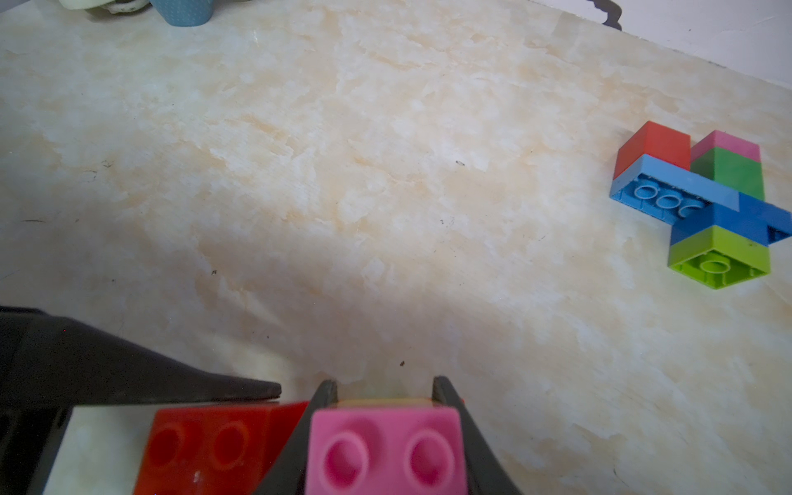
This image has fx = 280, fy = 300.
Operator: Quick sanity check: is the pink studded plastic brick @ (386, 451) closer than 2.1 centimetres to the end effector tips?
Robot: Nope.
